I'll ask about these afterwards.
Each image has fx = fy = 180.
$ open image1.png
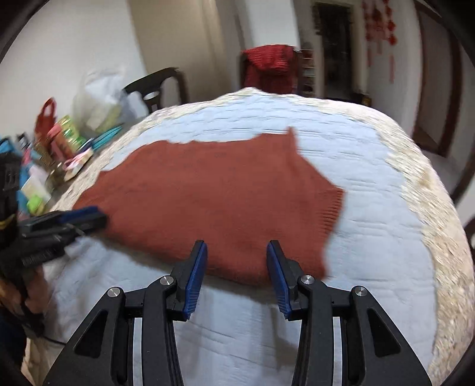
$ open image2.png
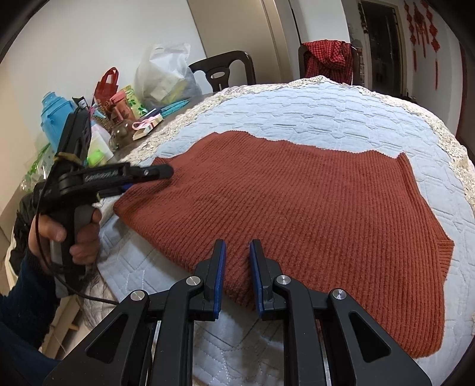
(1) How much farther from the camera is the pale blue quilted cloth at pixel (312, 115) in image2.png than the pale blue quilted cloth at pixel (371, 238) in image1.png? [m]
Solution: 0.164 meters.
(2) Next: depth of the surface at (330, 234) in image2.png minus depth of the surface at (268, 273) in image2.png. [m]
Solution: About 0.037 meters.
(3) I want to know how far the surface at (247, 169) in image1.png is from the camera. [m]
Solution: About 0.201 meters.
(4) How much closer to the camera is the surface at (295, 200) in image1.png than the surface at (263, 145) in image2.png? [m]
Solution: 0.075 meters.
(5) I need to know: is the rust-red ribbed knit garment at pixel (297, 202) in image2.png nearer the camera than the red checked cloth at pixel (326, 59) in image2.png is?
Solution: Yes.
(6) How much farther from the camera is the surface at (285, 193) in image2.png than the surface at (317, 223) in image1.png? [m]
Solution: 0.022 meters.
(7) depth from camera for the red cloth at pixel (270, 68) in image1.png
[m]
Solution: About 0.725 meters.
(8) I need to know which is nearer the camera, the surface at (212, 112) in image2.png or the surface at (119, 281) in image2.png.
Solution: The surface at (119, 281) in image2.png.
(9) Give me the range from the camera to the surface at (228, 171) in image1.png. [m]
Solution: About 0.206 meters.
